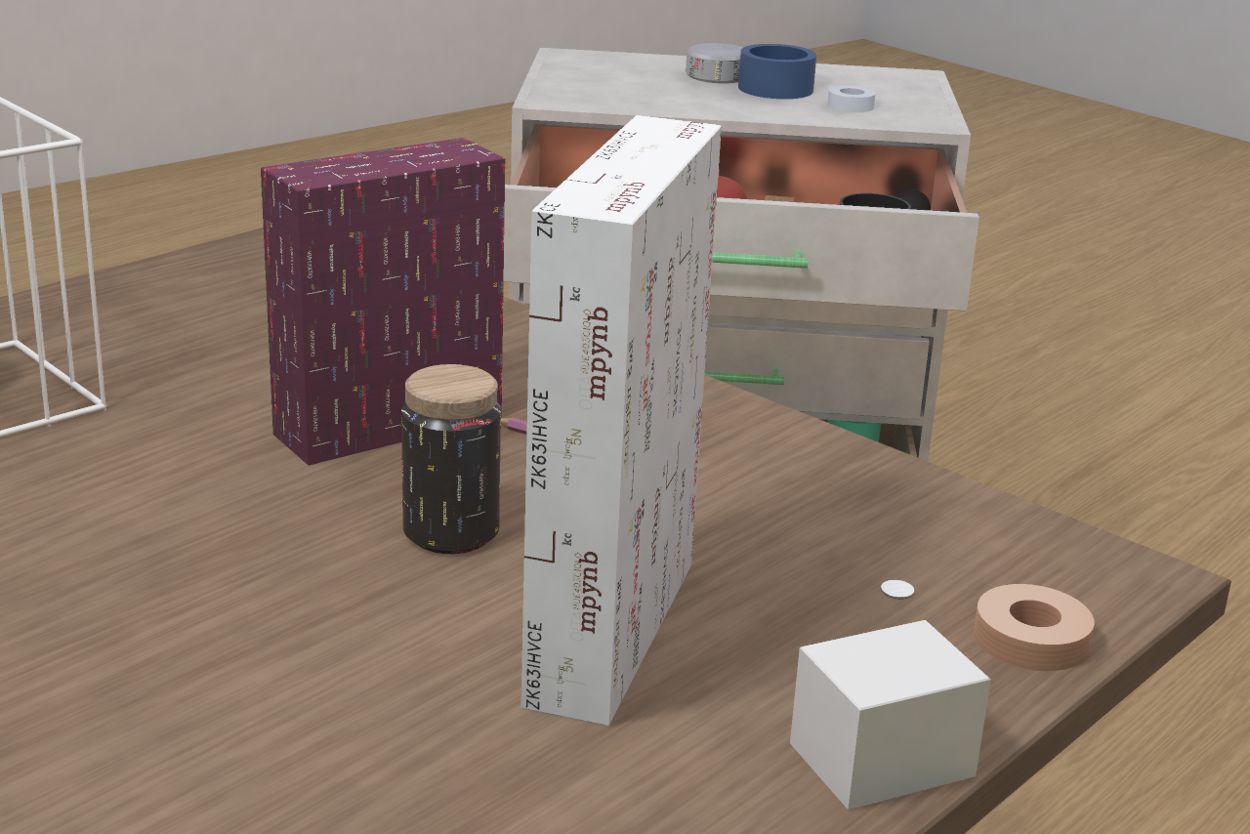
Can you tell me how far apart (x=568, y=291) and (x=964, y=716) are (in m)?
0.311

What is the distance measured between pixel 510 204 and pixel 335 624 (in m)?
0.910

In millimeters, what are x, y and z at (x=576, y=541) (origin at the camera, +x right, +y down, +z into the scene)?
(-26, 67, 943)

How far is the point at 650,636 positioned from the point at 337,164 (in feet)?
1.363

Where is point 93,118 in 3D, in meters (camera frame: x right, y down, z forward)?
(-1.165, -0.654, 3.823)

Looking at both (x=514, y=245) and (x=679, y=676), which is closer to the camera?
(x=679, y=676)

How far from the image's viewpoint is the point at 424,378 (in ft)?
3.721

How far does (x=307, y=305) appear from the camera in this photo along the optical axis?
47.68 inches

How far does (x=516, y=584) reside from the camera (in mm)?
1124

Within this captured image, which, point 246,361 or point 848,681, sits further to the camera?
point 246,361

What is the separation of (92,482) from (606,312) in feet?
1.670

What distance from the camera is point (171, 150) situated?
3977 millimetres

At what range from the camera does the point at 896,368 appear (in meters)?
2.236

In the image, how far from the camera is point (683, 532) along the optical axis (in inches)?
43.67

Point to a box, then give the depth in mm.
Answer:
[614, 408], 904 mm

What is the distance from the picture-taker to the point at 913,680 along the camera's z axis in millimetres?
926

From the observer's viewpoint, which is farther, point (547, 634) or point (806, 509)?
point (806, 509)

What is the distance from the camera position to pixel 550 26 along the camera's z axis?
4.591 m
